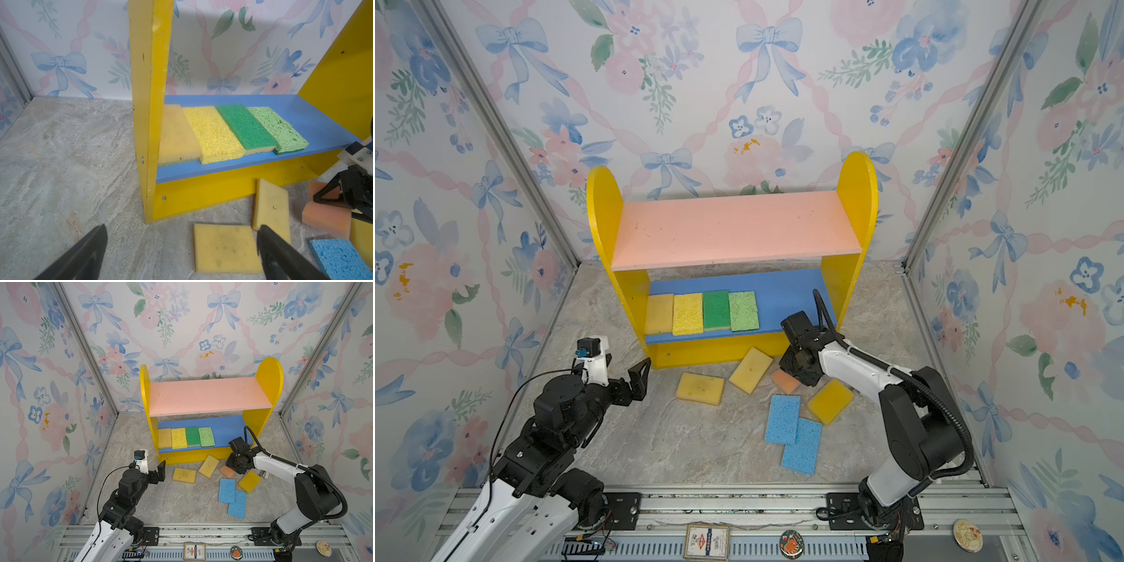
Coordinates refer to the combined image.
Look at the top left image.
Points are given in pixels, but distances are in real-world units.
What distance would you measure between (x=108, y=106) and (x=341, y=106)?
0.659m

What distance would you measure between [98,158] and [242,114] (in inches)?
13.48

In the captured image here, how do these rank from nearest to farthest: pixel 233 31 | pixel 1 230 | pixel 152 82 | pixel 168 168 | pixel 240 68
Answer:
pixel 152 82 → pixel 168 168 → pixel 1 230 → pixel 233 31 → pixel 240 68

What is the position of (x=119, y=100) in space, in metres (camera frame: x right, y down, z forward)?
(-0.240, -0.131, 0.555)

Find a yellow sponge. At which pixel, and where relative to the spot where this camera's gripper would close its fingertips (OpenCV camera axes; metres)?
[225, 247], offset (0.073, 0.125, 0.183)

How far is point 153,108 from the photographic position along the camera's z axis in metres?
0.133

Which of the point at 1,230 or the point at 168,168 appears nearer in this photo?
the point at 168,168

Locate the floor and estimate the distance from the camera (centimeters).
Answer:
(297,201), 40.3 centimeters

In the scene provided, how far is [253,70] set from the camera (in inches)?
25.49

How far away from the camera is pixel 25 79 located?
0.475 metres

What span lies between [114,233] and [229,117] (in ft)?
0.959

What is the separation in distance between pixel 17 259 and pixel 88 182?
0.463ft

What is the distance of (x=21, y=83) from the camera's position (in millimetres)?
466

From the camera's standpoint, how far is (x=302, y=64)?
68.3 cm

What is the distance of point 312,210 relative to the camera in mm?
337

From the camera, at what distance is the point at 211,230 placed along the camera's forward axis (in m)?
0.293

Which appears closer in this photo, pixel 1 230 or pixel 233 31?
pixel 1 230

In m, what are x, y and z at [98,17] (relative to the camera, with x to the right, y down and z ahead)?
(-0.243, -0.317, 0.433)

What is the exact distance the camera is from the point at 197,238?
27.7 cm
